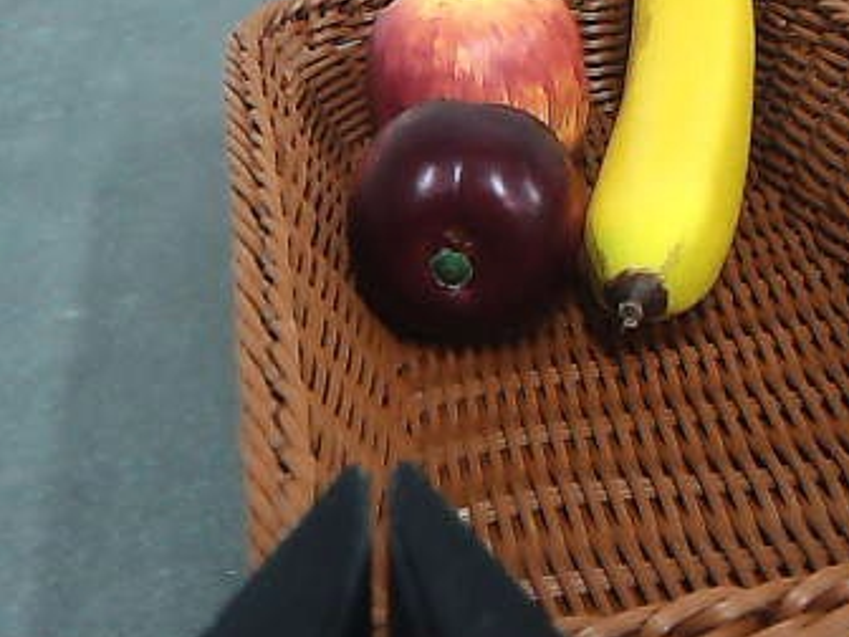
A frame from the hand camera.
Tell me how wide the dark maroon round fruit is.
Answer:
approx. 6.1 centimeters
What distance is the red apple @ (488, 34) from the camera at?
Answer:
approx. 33.8 centimeters
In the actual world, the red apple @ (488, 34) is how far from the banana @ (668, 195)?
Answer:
approx. 7.6 centimeters
